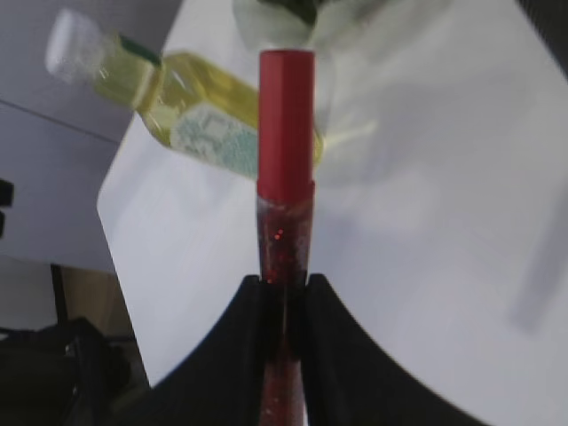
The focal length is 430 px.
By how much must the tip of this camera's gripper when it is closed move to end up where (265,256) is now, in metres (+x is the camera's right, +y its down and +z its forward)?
(-0.004, -0.011, -0.019)

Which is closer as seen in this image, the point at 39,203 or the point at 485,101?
the point at 485,101

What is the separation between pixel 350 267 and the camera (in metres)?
0.32

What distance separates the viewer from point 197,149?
32.2cm

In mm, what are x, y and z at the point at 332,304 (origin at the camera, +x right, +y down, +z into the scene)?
(10, 24, 97)

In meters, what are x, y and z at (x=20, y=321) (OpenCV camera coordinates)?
(-1.580, 0.750, 2.617)

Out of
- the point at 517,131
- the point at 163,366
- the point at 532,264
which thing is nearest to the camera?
the point at 532,264

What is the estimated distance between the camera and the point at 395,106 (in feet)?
1.07

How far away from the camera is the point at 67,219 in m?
1.26

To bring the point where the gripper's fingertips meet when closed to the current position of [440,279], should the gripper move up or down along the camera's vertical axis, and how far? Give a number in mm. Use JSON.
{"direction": "down", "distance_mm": 25}

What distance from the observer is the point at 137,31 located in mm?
1015

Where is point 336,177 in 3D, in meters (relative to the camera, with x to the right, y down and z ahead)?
(0.041, -0.015, 0.353)

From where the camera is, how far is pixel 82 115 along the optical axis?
3.631 ft

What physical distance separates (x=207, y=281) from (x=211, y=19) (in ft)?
1.20

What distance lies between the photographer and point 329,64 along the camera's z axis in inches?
15.52

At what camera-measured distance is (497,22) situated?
11.03 inches

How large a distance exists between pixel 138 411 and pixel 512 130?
0.26 metres

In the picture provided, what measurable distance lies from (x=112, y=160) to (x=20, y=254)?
0.39 metres

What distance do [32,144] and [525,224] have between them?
115.7cm

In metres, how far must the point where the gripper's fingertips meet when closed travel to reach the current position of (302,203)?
0.04

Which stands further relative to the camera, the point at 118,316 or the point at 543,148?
the point at 118,316

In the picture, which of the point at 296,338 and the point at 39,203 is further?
the point at 39,203

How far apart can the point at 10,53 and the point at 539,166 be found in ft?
3.49

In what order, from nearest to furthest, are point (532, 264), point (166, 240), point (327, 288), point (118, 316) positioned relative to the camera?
1. point (327, 288)
2. point (532, 264)
3. point (166, 240)
4. point (118, 316)

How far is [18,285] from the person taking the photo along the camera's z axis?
277.3cm

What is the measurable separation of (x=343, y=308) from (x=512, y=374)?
0.18m

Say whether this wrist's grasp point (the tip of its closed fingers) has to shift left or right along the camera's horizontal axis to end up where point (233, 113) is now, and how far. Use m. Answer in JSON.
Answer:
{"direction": "left", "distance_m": 0.036}
